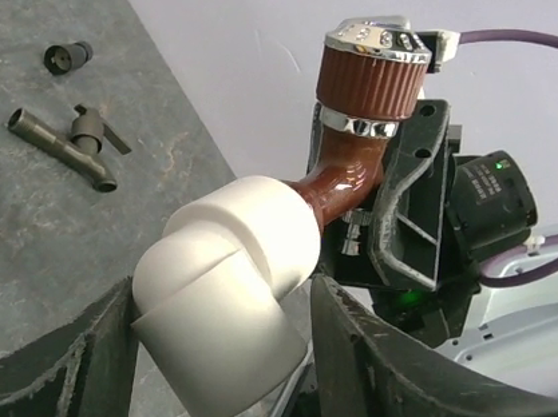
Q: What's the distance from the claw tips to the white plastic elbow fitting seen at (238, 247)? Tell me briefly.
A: 0.7 inches.
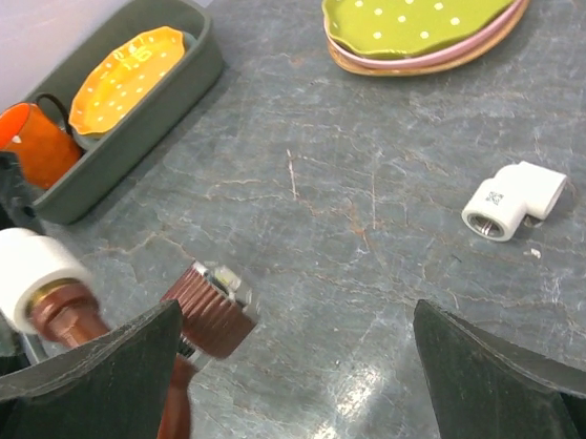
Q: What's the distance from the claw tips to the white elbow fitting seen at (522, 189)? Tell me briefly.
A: 8.2 inches.
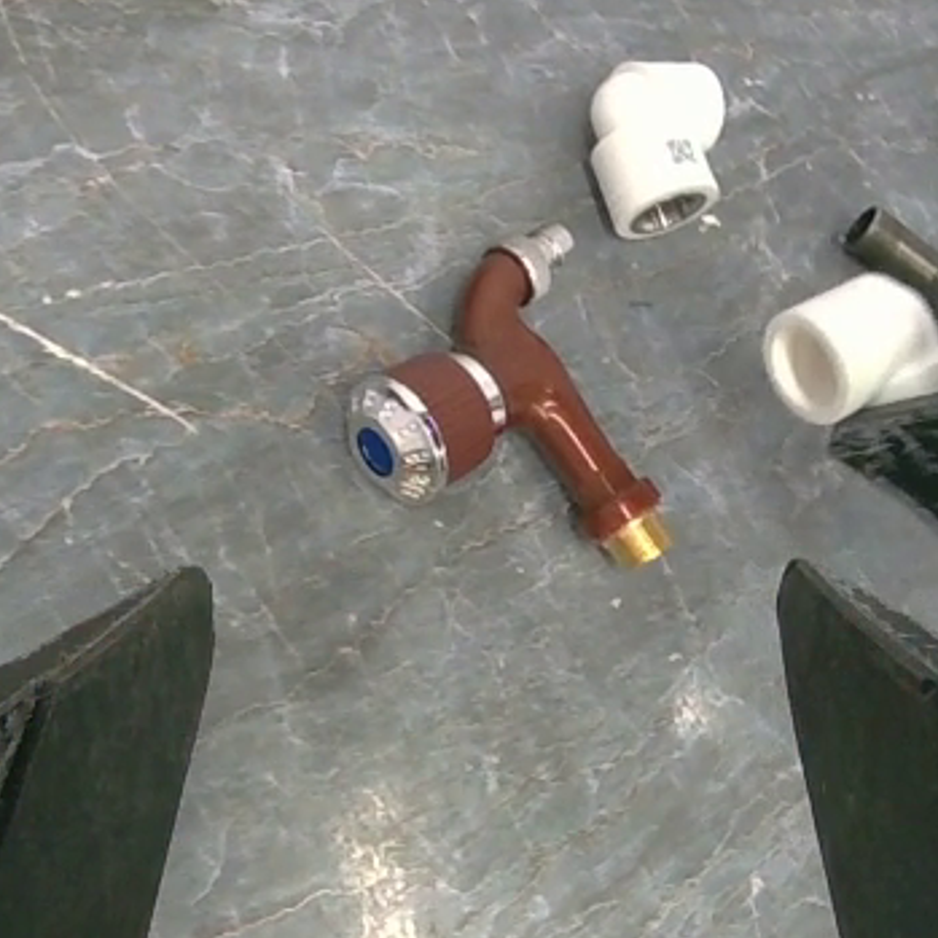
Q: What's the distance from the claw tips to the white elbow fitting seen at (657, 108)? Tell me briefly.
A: 10.0 inches.
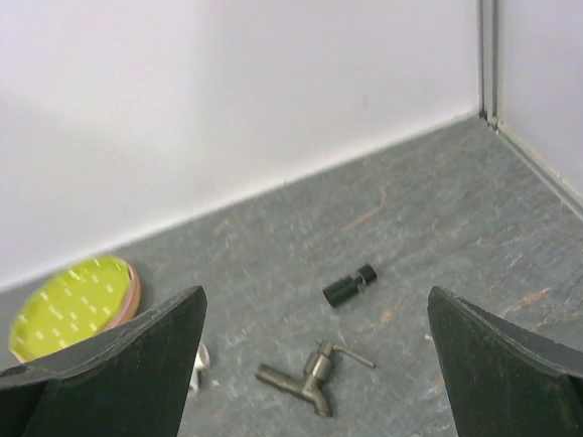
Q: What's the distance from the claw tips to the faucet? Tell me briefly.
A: 12.1 inches.
